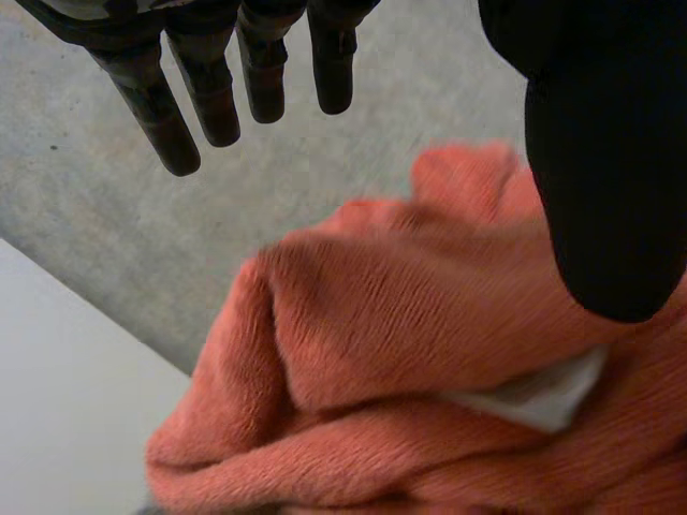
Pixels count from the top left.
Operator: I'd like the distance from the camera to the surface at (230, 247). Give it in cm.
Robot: 52.7
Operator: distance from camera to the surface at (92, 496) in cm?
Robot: 36.9
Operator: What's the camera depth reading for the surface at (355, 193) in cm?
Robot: 53.2
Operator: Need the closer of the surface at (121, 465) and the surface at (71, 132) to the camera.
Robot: surface at (121, 465)
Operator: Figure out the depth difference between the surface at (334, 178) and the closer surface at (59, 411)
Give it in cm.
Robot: 12.7
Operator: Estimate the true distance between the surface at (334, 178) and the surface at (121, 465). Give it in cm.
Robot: 38.3
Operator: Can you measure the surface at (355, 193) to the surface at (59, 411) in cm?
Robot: 39.1
